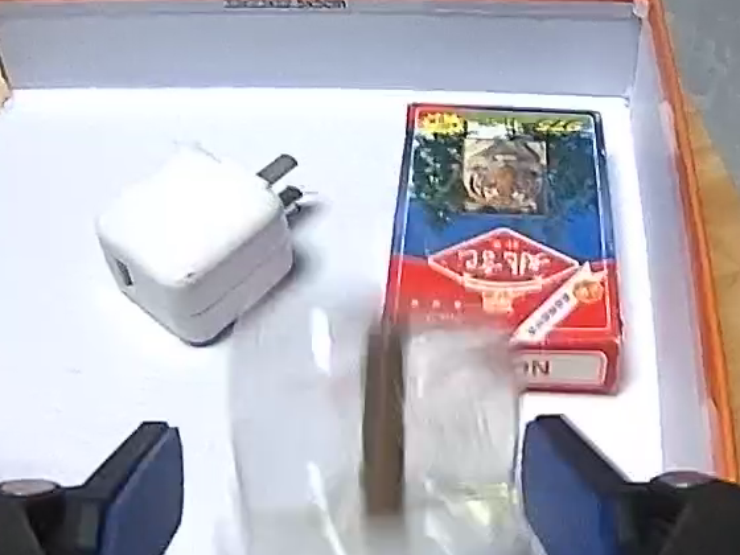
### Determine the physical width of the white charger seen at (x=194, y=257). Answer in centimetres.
5.9 centimetres

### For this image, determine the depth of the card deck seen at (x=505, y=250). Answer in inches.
9.7 inches

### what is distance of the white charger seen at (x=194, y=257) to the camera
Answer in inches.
9.5 inches

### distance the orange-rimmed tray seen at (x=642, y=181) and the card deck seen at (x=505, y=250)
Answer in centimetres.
5.0 centimetres

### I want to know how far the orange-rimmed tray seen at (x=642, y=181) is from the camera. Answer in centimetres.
26.5 centimetres

